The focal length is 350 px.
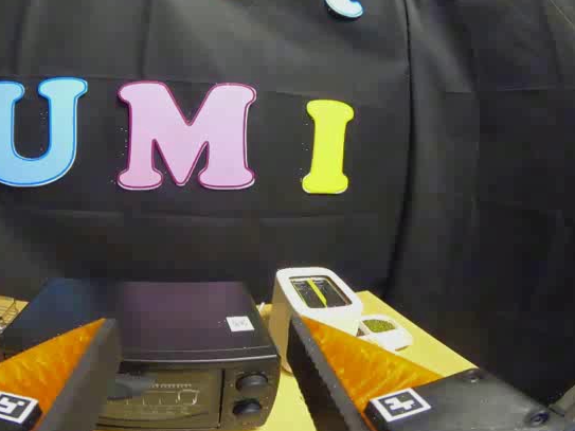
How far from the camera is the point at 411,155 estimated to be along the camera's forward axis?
1155mm

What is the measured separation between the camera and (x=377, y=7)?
1.03 meters

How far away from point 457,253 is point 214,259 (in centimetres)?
79.0

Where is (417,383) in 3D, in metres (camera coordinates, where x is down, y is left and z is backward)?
(0.061, -0.045, -0.092)

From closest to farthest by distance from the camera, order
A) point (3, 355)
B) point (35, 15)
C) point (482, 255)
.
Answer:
point (3, 355) → point (35, 15) → point (482, 255)

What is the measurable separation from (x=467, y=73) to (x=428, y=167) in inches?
15.94

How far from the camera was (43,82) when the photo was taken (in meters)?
0.64

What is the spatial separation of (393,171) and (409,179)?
0.08m

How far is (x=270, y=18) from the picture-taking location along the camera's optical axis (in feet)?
2.85

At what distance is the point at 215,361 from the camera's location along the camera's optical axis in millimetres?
332

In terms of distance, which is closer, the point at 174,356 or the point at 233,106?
the point at 174,356

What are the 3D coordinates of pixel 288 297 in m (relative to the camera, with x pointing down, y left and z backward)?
(0.157, -0.007, -0.573)

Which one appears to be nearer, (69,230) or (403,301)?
(69,230)

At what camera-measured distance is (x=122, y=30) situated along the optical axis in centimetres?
69.6

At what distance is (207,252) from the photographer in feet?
2.94

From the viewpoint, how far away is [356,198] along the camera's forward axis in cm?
107.7

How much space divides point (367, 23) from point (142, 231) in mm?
1065
